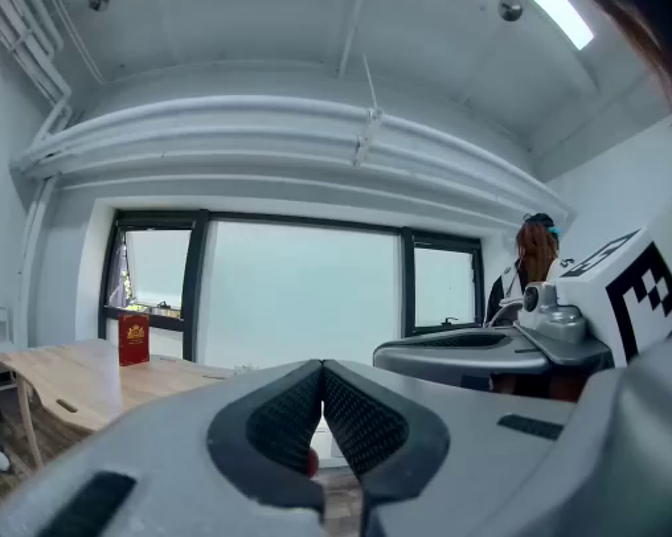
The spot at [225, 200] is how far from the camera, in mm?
About 1154 mm.

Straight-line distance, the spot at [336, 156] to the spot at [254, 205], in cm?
Around 64.5 cm, point to point.

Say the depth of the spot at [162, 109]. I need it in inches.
Somewhere near 22.3 in.

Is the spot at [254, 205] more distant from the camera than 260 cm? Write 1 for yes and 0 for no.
0

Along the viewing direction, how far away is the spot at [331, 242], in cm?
Its depth is about 155.0 cm.

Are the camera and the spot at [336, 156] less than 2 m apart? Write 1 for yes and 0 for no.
1

